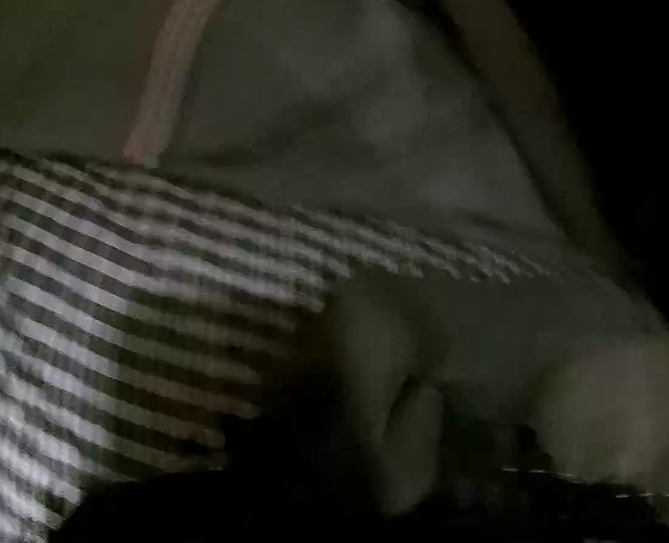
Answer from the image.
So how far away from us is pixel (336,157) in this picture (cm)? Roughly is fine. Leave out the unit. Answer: 19
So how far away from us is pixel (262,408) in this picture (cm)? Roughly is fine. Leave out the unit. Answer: 13
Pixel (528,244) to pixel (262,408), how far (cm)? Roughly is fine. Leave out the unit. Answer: 20
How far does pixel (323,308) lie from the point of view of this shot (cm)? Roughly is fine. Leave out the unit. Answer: 16
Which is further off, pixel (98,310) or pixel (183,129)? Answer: pixel (183,129)
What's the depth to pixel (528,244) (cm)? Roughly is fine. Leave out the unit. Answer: 24
